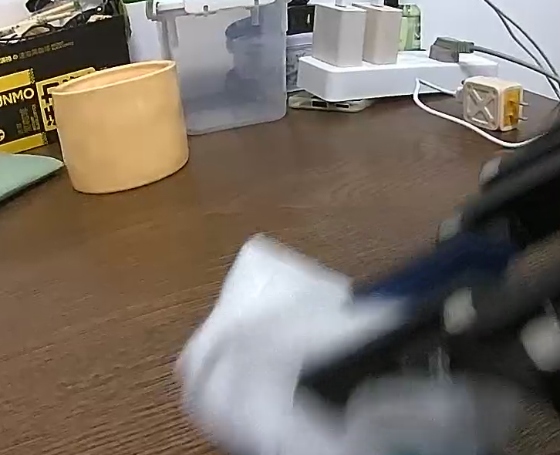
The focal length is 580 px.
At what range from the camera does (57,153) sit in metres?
0.50

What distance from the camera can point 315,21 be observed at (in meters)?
0.52

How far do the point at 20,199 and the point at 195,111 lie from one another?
0.532 ft

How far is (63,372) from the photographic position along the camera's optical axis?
216 mm

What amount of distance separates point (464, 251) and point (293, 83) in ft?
1.51

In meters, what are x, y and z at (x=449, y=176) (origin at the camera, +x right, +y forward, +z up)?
(0.107, 0.358, 0.034)

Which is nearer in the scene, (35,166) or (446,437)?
(446,437)

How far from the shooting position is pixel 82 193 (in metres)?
0.40

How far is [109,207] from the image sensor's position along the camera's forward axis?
1.208ft

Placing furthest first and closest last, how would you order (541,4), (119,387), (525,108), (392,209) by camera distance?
(541,4)
(525,108)
(392,209)
(119,387)

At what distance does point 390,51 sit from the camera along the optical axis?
1.709ft

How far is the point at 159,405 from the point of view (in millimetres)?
194

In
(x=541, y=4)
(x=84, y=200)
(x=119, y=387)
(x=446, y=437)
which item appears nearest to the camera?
(x=446, y=437)

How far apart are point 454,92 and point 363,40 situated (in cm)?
10.7

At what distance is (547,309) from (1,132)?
1.790 feet

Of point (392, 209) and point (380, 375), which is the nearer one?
point (380, 375)

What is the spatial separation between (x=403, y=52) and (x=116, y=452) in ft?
1.72

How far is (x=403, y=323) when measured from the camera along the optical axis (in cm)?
11.2

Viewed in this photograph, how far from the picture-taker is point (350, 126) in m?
0.47

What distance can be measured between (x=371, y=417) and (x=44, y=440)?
12.7cm

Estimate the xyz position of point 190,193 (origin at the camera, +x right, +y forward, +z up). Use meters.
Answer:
(-0.058, 0.372, 0.023)

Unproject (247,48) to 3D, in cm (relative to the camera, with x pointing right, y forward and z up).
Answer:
(-3.1, 47.0, 15.0)

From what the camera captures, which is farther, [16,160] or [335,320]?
[16,160]
